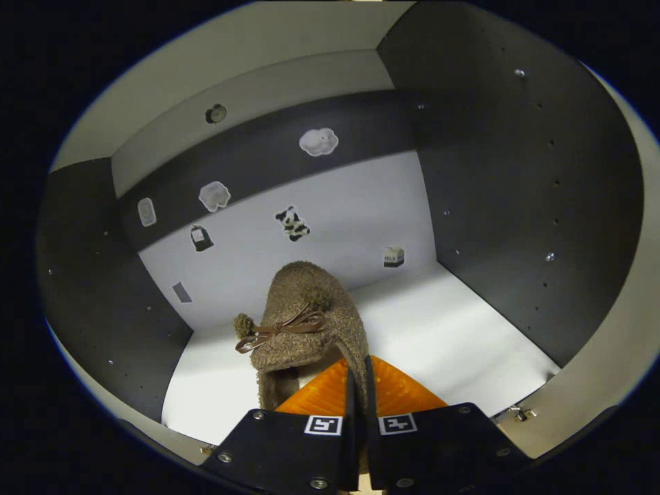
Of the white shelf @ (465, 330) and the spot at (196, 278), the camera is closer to the white shelf @ (465, 330).
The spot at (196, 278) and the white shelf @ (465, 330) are 42.7 centimetres apart.
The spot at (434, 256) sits 36.1 centimetres from the camera.
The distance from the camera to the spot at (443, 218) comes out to 28.7 centimetres.
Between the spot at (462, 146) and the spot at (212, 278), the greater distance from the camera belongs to the spot at (212, 278).
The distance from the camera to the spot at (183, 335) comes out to 34.1 centimetres.
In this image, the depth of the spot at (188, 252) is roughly 32.2 centimetres.
